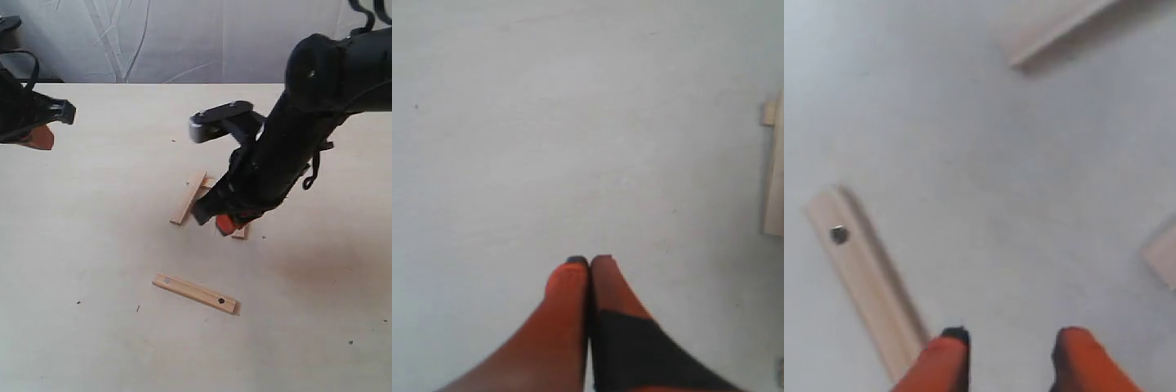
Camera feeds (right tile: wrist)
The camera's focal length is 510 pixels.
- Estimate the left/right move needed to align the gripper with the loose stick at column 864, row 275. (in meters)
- left 0.061 m
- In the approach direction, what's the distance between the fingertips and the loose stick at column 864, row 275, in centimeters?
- about 8.9 cm
